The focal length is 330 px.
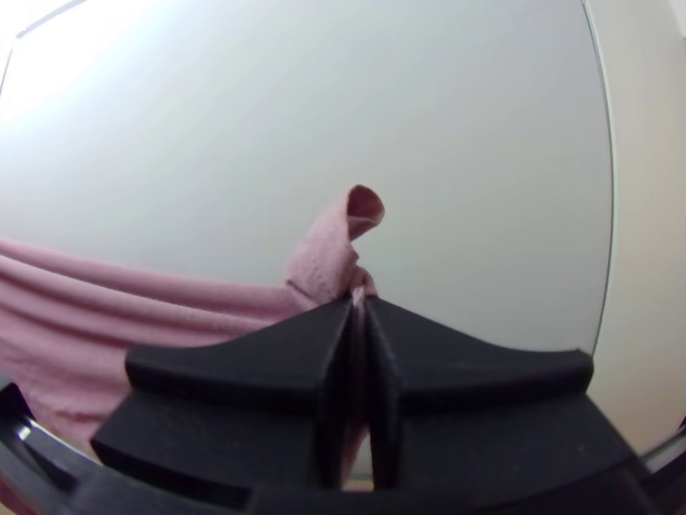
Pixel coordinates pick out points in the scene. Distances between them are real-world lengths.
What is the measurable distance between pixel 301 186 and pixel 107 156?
16.82 inches

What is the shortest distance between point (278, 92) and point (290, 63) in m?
0.055

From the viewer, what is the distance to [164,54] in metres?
0.475

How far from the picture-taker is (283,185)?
1.656 ft

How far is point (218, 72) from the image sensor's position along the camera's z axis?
0.478 m

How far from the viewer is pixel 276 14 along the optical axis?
18.04 inches

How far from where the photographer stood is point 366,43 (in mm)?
458

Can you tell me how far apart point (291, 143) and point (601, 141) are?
58.5cm

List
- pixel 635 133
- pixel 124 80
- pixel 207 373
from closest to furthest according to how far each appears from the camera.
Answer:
1. pixel 207 373
2. pixel 635 133
3. pixel 124 80

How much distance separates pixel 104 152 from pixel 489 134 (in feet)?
2.418

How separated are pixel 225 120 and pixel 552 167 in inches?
22.63

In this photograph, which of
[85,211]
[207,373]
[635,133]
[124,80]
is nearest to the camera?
[207,373]

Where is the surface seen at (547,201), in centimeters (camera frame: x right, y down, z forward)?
(35.5, -8.9, 48.4)

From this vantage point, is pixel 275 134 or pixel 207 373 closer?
pixel 207 373

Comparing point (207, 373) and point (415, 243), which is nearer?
point (207, 373)

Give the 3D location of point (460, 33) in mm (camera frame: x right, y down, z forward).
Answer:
(201, -381, 441)

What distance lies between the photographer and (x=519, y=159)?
47.3cm

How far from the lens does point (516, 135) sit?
1.532ft

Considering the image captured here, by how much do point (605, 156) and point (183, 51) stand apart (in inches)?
33.07

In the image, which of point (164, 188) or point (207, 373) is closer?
point (207, 373)

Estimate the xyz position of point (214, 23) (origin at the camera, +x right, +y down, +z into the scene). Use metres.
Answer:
(-0.250, -0.424, 0.461)

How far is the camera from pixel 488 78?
0.453 meters

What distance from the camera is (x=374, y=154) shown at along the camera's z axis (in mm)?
488
